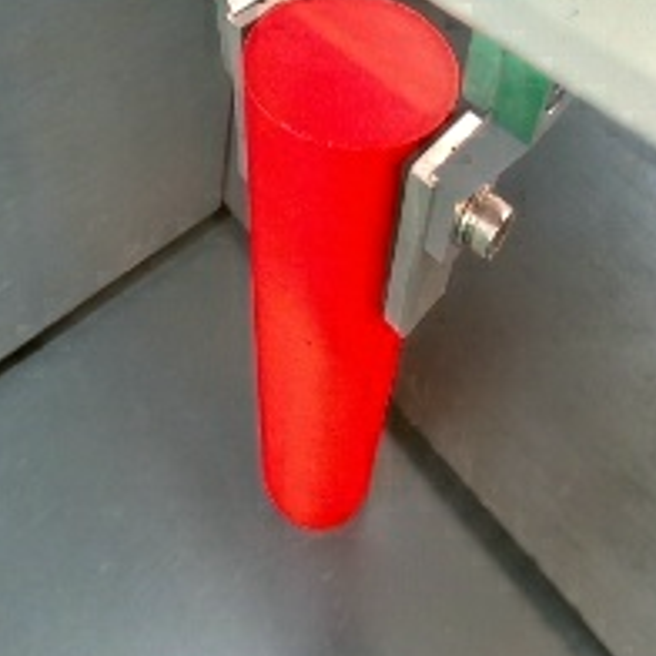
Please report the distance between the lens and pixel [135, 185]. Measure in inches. Approx. 11.2 inches.
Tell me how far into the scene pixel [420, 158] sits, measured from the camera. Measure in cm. Approx. 10.7 centimeters.
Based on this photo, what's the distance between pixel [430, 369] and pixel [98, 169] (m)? Approx. 0.189 meters.
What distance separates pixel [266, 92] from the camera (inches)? Approx. 4.5 inches.
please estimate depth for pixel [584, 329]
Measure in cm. Approx. 20.8 centimeters.
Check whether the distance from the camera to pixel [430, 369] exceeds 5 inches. Yes.
